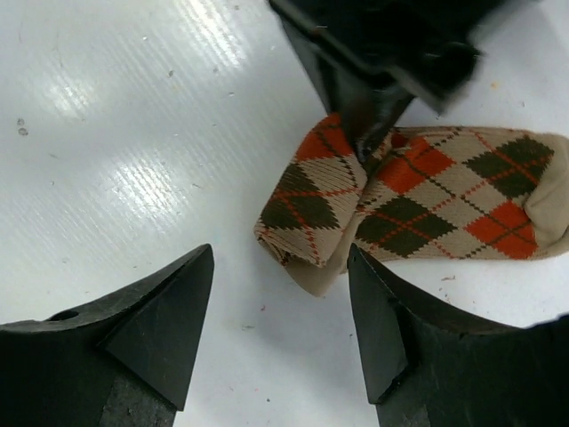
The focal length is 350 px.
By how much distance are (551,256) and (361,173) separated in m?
0.129

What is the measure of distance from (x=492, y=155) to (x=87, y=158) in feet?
0.742

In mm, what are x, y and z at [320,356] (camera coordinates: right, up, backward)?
(17, -88, -212)

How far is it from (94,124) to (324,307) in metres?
0.165

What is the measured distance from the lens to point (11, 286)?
193 millimetres

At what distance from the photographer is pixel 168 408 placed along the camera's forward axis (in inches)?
3.86

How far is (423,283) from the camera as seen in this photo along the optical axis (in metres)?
0.213

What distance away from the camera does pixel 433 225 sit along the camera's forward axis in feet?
0.656

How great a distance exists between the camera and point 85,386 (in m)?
0.062

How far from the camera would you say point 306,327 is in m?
0.209

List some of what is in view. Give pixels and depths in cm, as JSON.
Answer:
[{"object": "tan argyle socks", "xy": [427, 196], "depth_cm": 19.8}]

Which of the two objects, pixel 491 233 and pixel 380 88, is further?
pixel 491 233

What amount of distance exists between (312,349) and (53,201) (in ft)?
0.558

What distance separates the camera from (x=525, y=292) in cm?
21.9

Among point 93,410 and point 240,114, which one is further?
point 240,114

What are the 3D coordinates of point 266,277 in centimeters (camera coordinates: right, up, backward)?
(-1.5, -3.8, -20.4)

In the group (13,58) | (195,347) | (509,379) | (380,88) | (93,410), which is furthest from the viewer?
(13,58)

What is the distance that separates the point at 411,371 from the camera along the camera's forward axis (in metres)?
0.069
